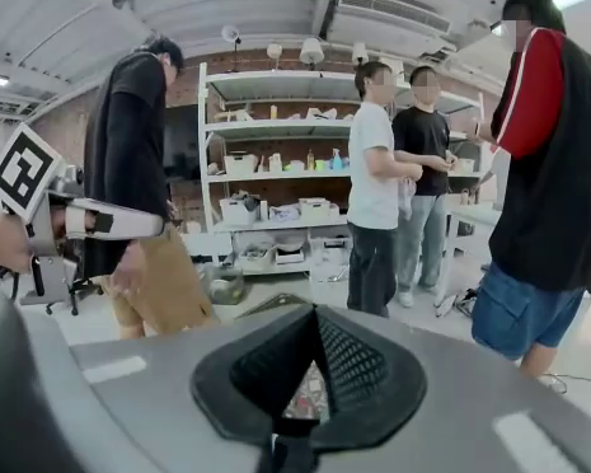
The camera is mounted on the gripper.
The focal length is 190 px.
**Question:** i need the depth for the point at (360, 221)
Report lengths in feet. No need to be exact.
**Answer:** 3 feet.

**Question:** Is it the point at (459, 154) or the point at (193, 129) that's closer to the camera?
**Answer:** Should be the point at (193, 129).

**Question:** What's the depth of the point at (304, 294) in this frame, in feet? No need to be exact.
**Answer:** It's about 5 feet away.

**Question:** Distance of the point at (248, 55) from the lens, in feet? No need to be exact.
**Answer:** 5 feet.

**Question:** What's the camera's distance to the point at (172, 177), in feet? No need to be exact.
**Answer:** I'd say 5 feet.

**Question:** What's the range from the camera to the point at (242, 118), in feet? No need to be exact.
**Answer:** That's 4 feet.

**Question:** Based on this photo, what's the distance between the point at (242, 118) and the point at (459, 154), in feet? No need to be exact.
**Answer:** Just about 9 feet.

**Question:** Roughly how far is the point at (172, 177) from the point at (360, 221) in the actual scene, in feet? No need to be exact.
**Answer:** ~6 feet

